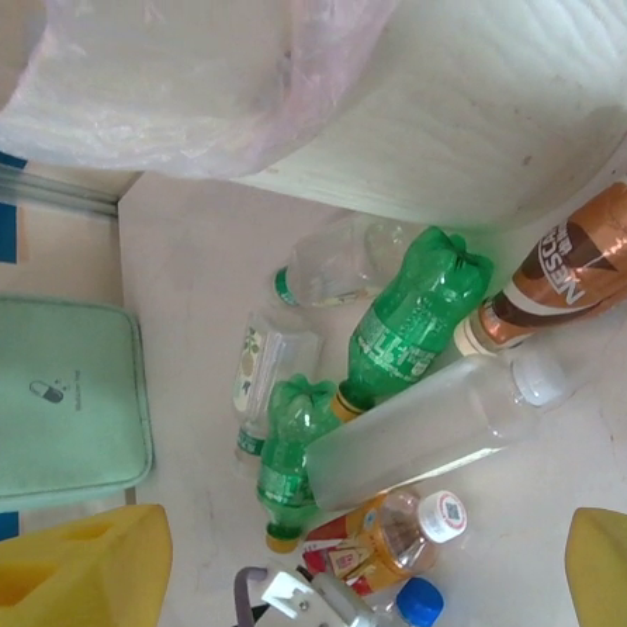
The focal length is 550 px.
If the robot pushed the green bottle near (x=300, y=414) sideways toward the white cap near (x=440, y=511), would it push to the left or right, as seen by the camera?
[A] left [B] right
[B] right
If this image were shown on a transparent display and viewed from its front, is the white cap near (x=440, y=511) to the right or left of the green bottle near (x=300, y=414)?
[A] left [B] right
[B] right
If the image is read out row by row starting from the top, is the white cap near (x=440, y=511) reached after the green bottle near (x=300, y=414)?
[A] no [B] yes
[B] yes
